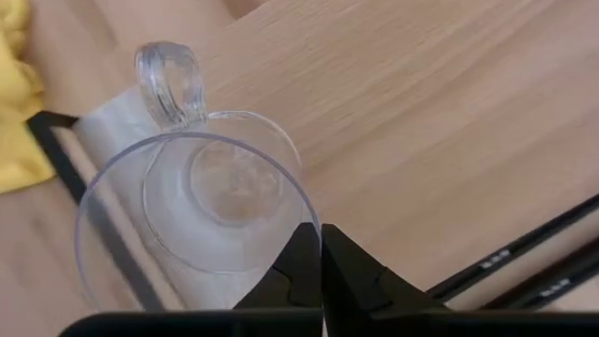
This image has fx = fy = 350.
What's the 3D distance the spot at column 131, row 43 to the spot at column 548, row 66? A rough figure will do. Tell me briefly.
Just about 35 centimeters.
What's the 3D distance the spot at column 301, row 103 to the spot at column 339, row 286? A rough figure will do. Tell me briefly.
Just about 14 centimeters.
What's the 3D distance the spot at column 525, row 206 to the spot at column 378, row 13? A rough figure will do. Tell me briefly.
Just about 14 centimeters.
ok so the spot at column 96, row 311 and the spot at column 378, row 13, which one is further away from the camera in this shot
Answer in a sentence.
It's the spot at column 96, row 311.
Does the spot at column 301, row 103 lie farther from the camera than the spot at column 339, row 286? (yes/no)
Yes.
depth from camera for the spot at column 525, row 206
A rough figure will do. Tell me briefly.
About 21 centimeters from the camera.
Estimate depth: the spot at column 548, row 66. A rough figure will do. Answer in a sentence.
Its depth is about 21 centimeters.
